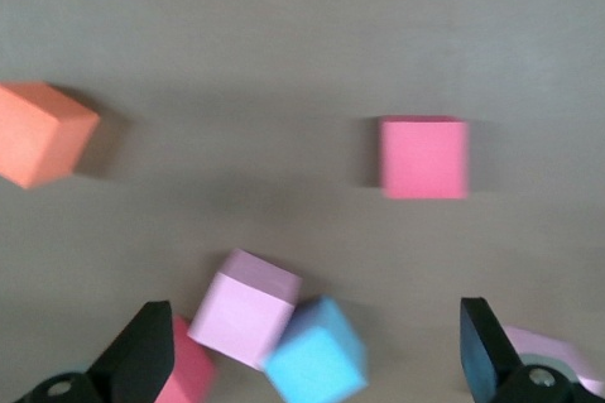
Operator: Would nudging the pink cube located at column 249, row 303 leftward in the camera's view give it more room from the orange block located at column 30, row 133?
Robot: no
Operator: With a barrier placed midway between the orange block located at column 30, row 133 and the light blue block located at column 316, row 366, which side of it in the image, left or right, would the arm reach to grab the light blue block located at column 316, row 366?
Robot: right
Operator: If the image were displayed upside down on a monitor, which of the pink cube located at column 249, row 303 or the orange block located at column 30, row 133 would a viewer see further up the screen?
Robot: the pink cube
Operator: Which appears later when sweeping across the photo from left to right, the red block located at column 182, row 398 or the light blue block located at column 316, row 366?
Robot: the light blue block
